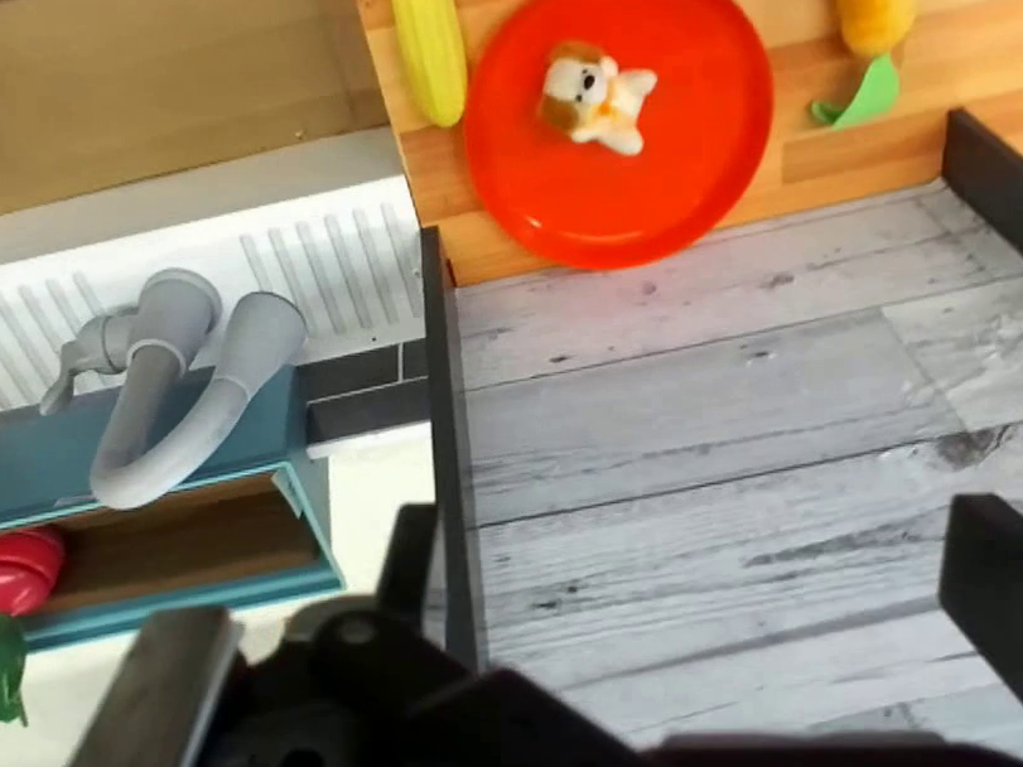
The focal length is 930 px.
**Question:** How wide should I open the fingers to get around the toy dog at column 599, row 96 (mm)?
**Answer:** I'd put it at 55 mm.

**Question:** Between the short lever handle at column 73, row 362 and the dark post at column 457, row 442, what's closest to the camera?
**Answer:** It looks like the dark post is nearer.

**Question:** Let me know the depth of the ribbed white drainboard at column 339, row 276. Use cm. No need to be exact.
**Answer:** 60 cm from the camera.

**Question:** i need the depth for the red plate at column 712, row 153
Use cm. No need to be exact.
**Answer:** Somewhere near 56 cm.

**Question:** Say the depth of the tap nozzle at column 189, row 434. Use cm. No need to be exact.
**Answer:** It's 42 cm away.

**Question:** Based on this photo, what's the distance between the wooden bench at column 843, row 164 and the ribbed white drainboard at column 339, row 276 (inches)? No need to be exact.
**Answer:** ~13 in

